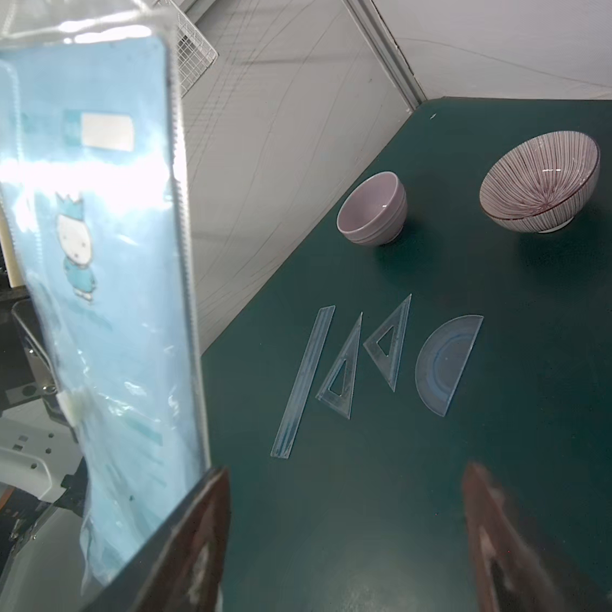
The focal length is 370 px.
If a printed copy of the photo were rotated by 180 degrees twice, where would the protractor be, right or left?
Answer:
Right.
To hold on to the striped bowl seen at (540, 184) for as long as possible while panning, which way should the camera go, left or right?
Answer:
Right.
